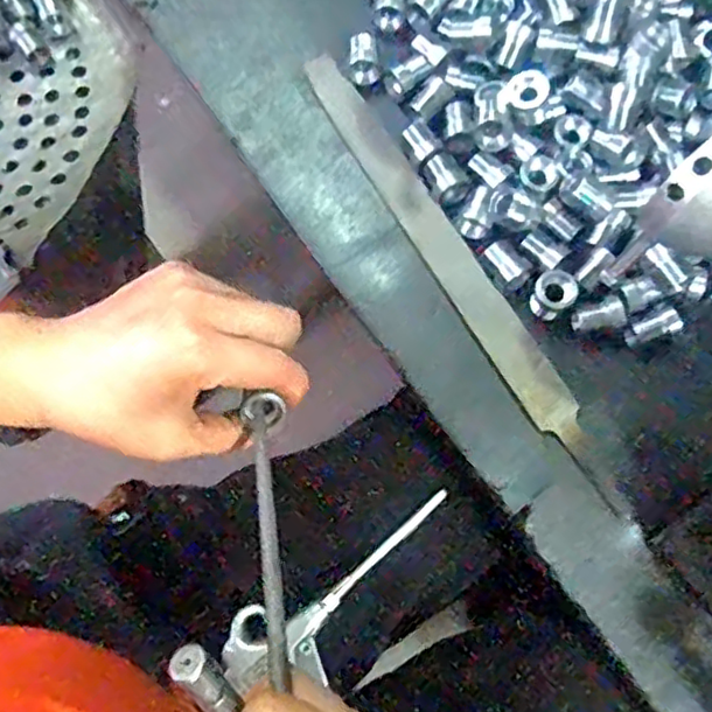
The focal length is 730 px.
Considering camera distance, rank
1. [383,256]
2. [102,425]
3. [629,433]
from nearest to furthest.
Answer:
[102,425] → [629,433] → [383,256]

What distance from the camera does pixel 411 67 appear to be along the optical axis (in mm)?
416

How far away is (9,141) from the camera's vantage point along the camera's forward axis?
48.6 cm

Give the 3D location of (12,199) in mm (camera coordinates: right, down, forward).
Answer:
(-217, -99, 462)

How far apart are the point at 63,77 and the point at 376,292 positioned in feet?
0.935

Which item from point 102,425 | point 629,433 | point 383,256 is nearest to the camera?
point 102,425

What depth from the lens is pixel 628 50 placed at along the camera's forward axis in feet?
1.276

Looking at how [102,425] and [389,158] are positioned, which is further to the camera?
[389,158]

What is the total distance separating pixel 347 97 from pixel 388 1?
6.5cm

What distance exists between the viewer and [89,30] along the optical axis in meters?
0.506

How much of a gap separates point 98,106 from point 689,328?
391 millimetres

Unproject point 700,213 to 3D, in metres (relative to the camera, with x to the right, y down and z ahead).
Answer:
(0.101, -0.042, 0.213)

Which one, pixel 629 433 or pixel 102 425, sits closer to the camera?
pixel 102 425

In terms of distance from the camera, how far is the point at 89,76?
49.9 centimetres

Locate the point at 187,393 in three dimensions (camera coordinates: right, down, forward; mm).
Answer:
(-67, 15, 290)

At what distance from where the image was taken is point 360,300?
0.395 m

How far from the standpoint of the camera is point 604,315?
36.6 cm

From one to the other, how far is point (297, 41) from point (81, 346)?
0.785ft

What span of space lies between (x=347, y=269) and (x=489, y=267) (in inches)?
3.03

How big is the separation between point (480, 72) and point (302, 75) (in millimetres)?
102

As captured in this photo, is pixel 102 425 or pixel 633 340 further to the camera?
pixel 633 340

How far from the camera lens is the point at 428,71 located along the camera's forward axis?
1.352 feet

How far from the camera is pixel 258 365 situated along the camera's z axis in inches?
11.68
